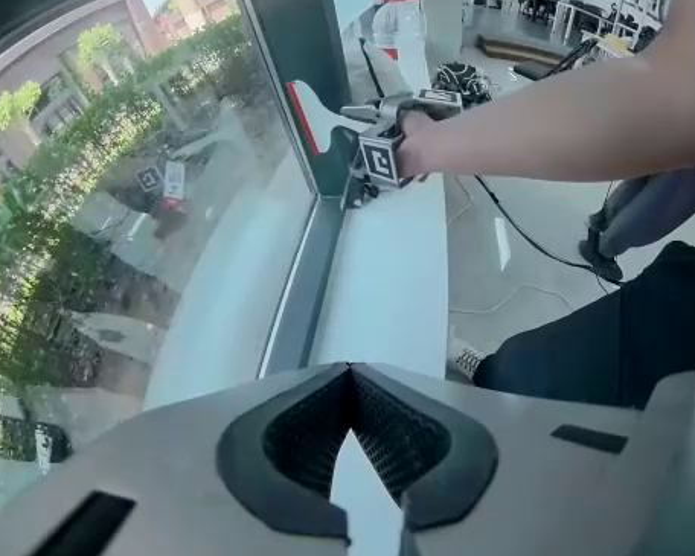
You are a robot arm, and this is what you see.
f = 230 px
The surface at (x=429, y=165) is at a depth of 23.4 cm.
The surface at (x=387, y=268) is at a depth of 56.7 cm.
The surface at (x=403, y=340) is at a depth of 49.5 cm.
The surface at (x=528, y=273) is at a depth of 88.5 cm.
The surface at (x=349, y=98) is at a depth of 40.4 cm.
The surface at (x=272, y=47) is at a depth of 27.9 cm.
